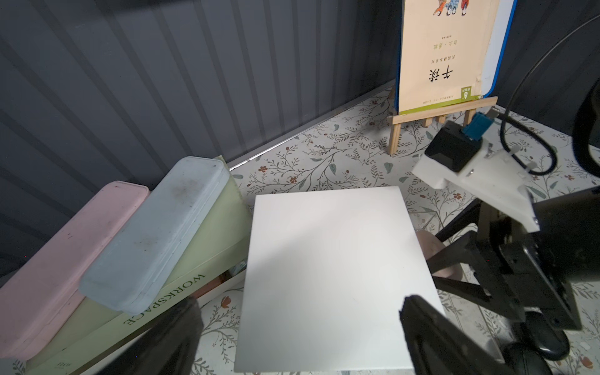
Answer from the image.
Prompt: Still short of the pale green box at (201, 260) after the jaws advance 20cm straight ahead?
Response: No

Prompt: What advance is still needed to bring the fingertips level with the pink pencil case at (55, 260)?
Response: 12.4cm forward.

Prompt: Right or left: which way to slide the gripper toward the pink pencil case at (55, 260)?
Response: Hmm, left.

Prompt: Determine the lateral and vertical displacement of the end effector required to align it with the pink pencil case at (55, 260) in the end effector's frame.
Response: Move 28.9cm to the left and 9.7cm down.

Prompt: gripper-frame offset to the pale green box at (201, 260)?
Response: You'd move 12.2cm to the left, 10.5cm down and 13.1cm forward.

